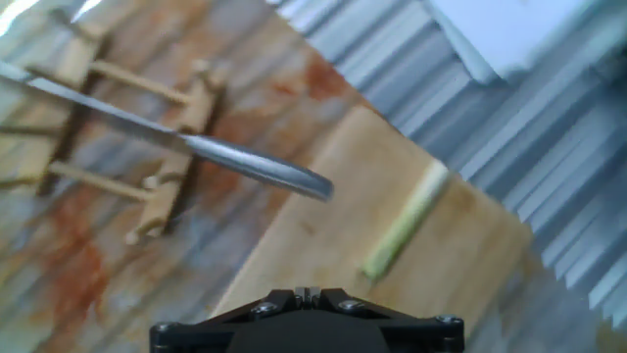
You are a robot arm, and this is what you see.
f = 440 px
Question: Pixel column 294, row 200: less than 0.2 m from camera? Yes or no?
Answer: no

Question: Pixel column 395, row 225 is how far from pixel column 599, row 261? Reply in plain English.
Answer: Straight-line distance, pixel column 599, row 261 to pixel column 395, row 225: 0.244 m.

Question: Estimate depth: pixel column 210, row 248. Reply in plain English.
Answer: Along the camera's viewing axis, pixel column 210, row 248 is 0.419 m out.

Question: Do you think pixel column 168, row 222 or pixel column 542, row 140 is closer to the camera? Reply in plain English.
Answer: Depth-wise, of pixel column 168, row 222 and pixel column 542, row 140, the nearer is pixel column 168, row 222.

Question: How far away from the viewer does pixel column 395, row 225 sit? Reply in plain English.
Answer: The distance from the camera to pixel column 395, row 225 comes out to 0.433 m.

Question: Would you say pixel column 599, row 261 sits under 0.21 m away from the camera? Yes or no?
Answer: no

